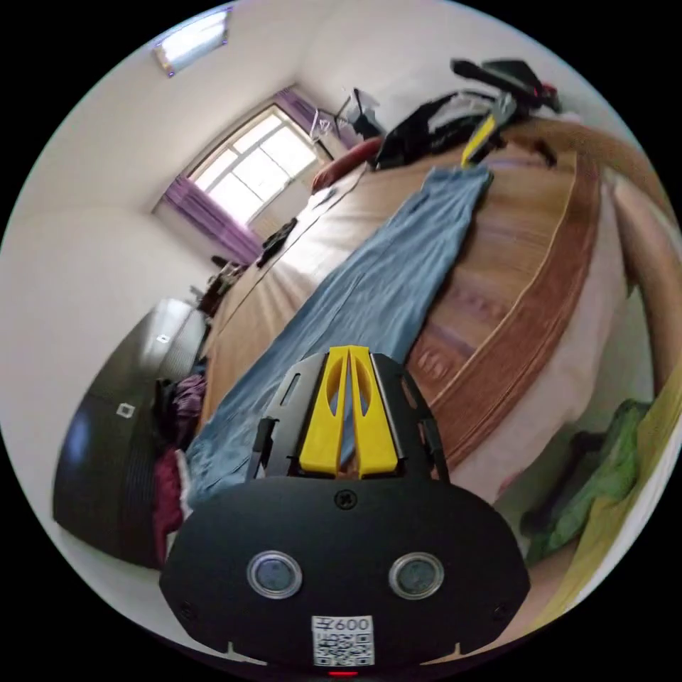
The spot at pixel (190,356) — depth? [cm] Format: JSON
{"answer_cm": 228.6}
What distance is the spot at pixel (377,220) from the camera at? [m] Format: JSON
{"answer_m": 0.891}
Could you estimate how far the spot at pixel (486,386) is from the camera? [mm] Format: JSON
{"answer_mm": 304}
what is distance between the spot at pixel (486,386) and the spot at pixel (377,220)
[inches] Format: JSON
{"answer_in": 36.7}
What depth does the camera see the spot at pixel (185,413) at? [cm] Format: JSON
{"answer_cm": 107.1}
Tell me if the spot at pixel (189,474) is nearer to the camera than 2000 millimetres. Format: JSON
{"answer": true}
